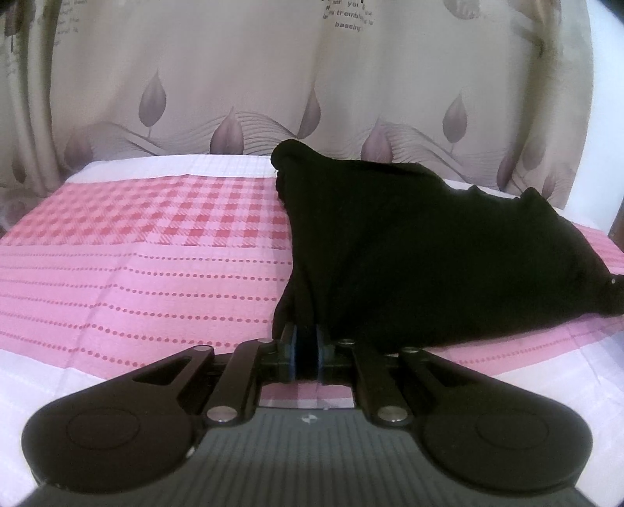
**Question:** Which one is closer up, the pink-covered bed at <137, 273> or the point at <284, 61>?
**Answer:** The pink-covered bed at <137, 273>

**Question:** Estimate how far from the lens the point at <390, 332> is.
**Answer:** 0.172 m

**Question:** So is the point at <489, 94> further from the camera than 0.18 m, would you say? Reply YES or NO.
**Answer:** YES

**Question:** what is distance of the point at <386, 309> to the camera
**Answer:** 0.185 m

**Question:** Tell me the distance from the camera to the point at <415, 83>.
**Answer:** 0.374 m

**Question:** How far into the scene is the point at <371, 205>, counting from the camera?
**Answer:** 0.263 m

